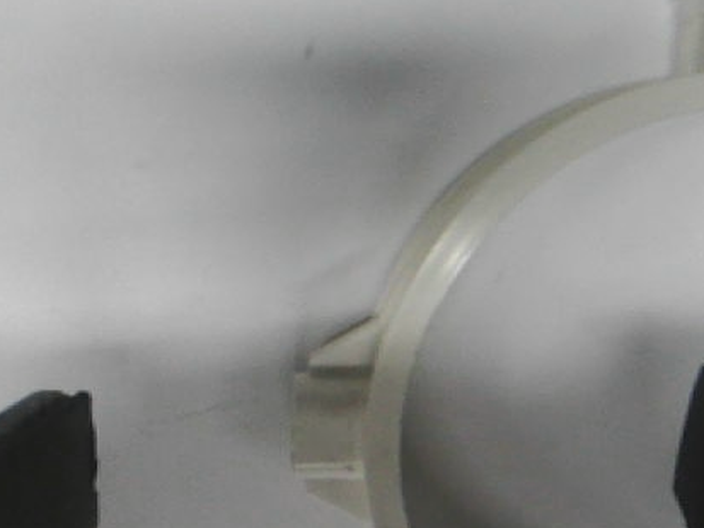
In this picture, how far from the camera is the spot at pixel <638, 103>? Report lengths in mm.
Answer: ~139 millimeters
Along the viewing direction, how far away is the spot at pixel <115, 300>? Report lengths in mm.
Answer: ~151 millimeters
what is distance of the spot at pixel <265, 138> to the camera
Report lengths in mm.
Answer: ~150 millimeters
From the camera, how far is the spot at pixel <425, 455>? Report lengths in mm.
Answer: ~156 millimeters
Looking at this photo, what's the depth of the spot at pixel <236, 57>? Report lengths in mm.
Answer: ~147 millimeters
